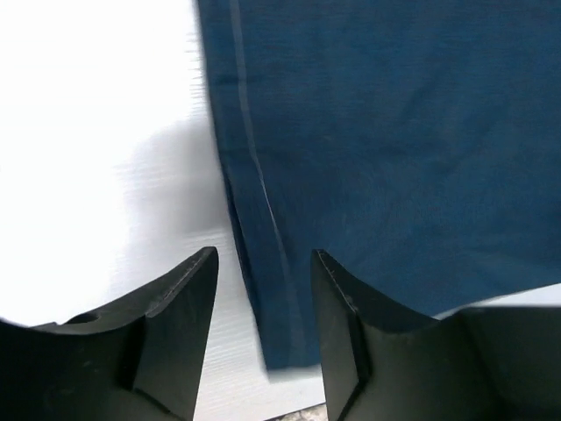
How far is it, along the gripper's heading, from the fingertips to the blue cloth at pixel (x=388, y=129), in metres? Roughly is fine. Tell me briefly. Approximately 0.11 m.
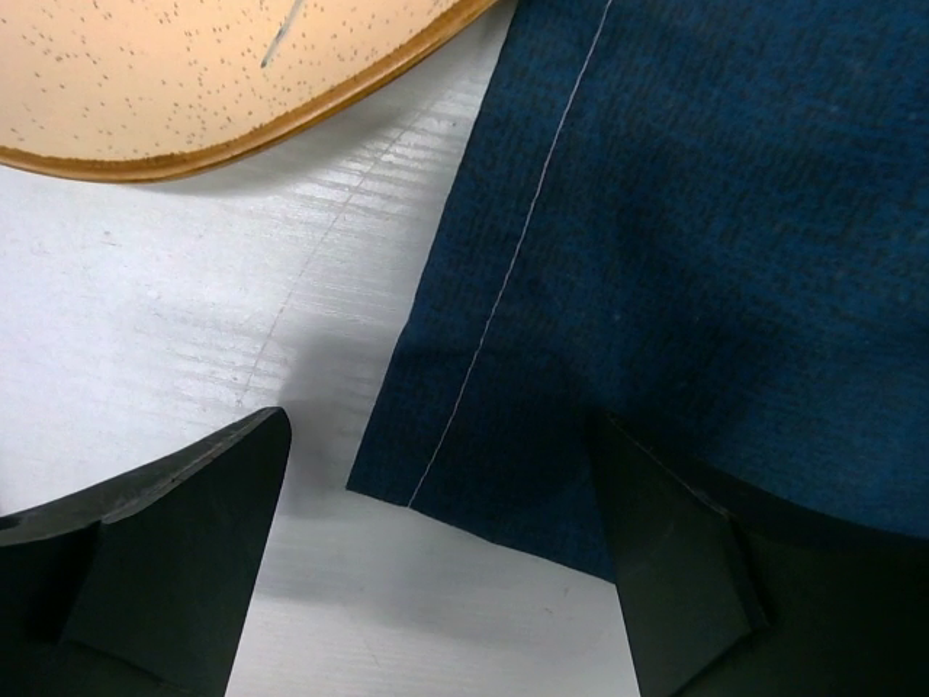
How far is it, along the gripper's heading, from the fingertips to the round plate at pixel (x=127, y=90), in metres? Roughly is fine. Tell me briefly. Approximately 0.03 m.
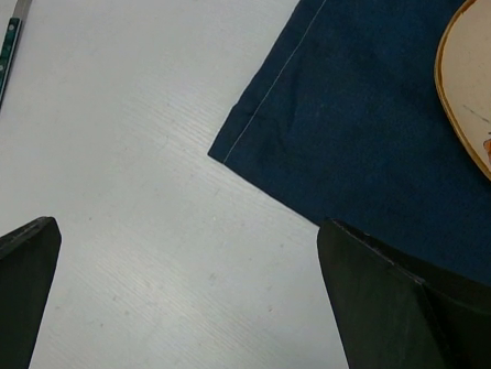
How far is it, along the gripper's heading, from the fingertips to the navy placemat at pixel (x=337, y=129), in metres? Roughly is fine. Tell me briefly. Approximately 0.17 m.
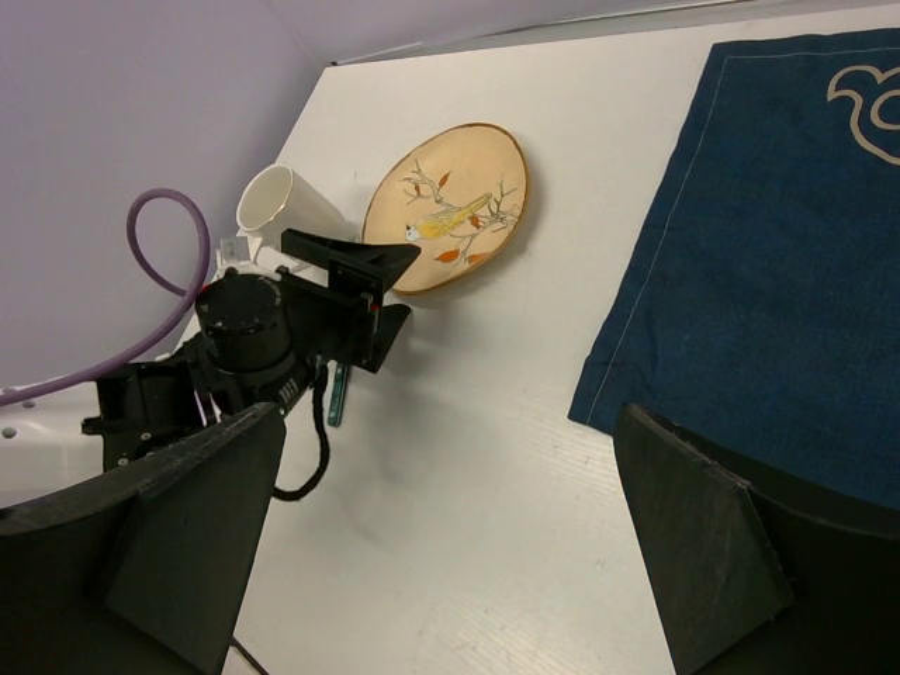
How far is it, along the gripper's heading, from the fingertips to the navy placemat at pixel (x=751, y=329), in metres? Roughly is fine. Tell me briefly. Approximately 0.17 m.
